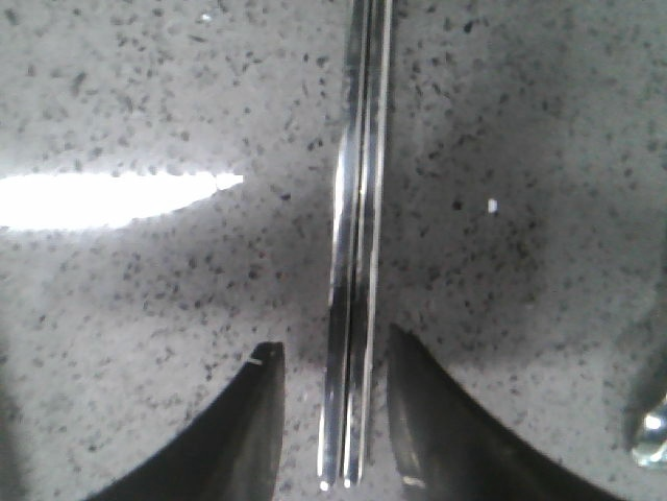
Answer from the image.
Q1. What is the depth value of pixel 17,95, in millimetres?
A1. 117 mm.

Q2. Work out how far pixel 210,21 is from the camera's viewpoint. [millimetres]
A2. 115 mm.

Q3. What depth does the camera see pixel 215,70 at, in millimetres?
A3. 118 mm.

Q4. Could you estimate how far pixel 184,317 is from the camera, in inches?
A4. 5.3 in.

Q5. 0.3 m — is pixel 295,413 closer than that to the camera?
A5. Yes.

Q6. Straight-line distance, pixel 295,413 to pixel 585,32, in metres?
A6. 0.123 m.

